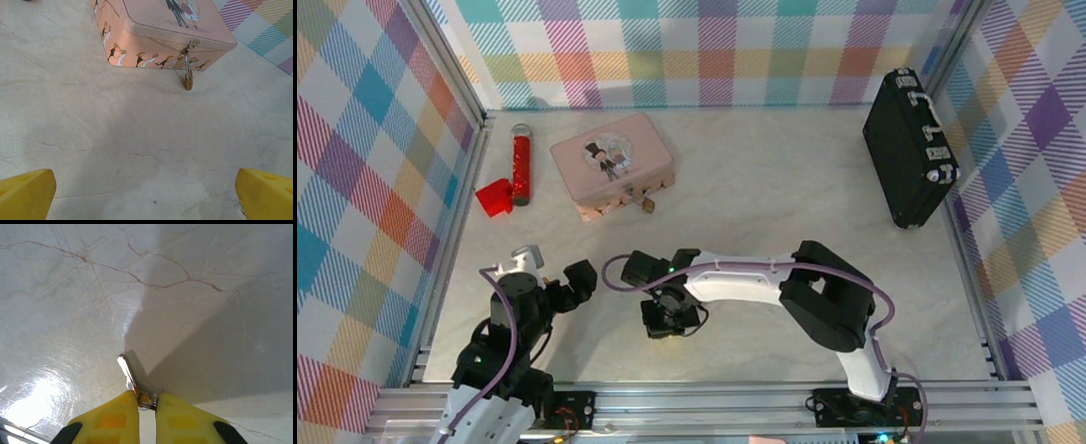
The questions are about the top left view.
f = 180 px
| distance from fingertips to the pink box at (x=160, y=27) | 21.1 centimeters |
